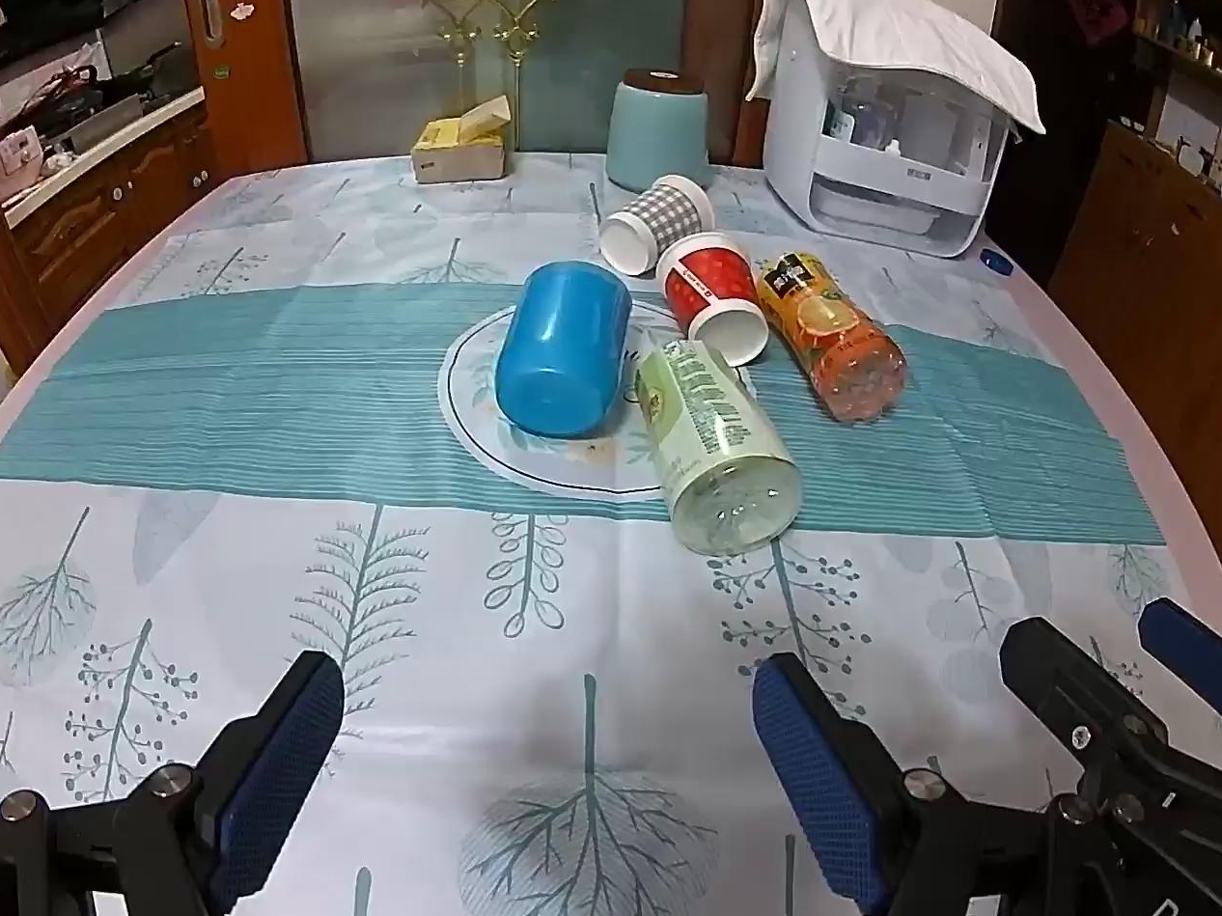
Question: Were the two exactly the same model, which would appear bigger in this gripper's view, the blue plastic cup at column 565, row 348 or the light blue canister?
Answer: The blue plastic cup.

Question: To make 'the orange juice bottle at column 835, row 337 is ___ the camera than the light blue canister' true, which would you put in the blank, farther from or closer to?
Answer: Closer to.

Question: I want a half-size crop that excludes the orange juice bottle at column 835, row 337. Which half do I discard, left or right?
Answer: Right.

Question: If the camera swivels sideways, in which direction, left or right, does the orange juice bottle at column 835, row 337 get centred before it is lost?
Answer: Right.

